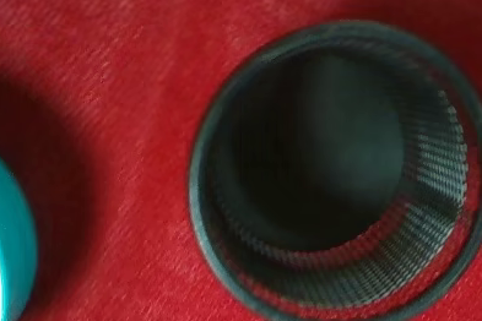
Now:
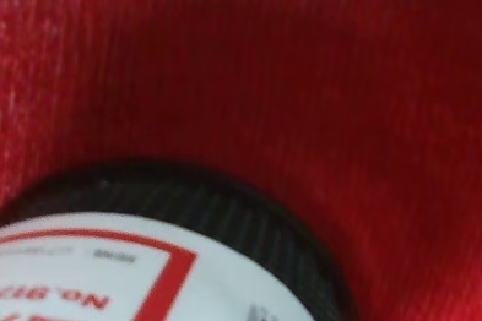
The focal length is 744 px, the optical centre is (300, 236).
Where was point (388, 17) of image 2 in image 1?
[454, 13]
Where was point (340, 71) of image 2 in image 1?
[427, 32]
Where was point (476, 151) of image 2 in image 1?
[478, 86]
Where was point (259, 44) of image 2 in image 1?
[395, 9]
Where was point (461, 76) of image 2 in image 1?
[479, 49]
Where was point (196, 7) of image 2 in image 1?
out of view
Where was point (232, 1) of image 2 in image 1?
out of view
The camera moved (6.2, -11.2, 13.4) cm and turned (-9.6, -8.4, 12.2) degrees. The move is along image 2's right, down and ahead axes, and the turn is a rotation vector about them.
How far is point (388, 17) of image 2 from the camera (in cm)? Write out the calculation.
In image 1: (454, 13)
Lens distortion: small
Corrected for the turn = (454, 13) rotated by (9.6, 8.4, -12.2) degrees = (516, -187)
Parallax in y = -187 - 17 = -204 px
Pixels from centre = -187 - 236 = -423 px
Depth = (focal length · move down - pixels from centre · move ahead) / parallax = (744 · (-11.2) - (-423) · 13.4) / (-204) = (-8332.8 - (-5668.2)) / (-204) = -2664.6 / (-204) = 13.1 cm
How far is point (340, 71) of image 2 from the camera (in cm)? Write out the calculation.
In image 1: (427, 32)
Lens distortion: small
Corrected for the turn = (427, 32) rotated by (9.6, 8.4, -12.2) degrees = (489, -156)
Parallax in y = -156 - 71 = -227 px
Pixels from centre = -156 - 236 = -392 px
Depth = (focal length · move down - pixels from centre · move ahead) / parallax = (744 · (-11.2) - (-392) · 13.4) / (-227) = (-8332.8 - (-5252.8)) / (-227) = -3080 / (-227) = 13.6 cm
